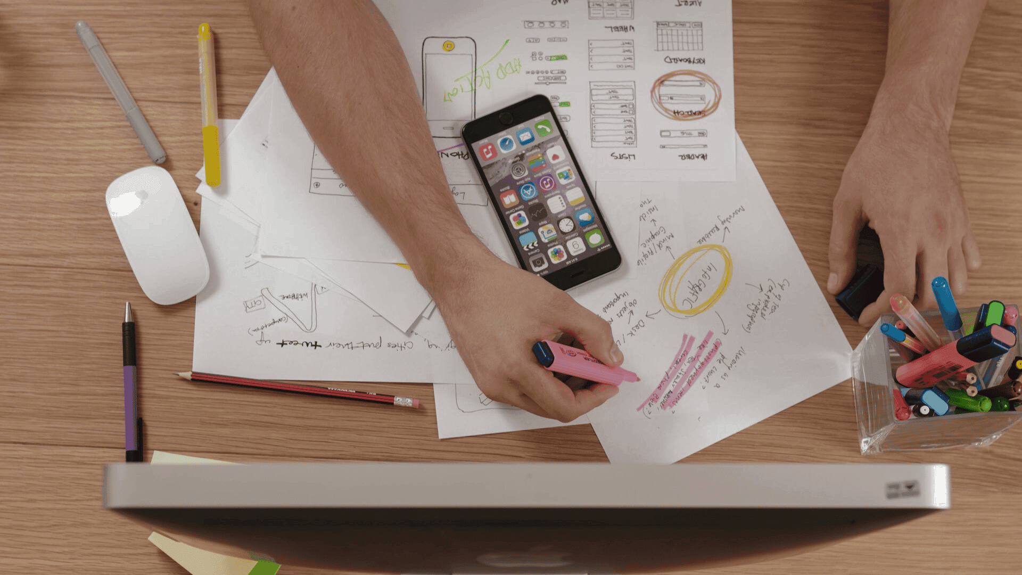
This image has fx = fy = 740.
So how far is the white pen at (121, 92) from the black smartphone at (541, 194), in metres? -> ~0.330 m
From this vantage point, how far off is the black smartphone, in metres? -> ~0.553 m
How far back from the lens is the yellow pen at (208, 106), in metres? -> ~0.560 m
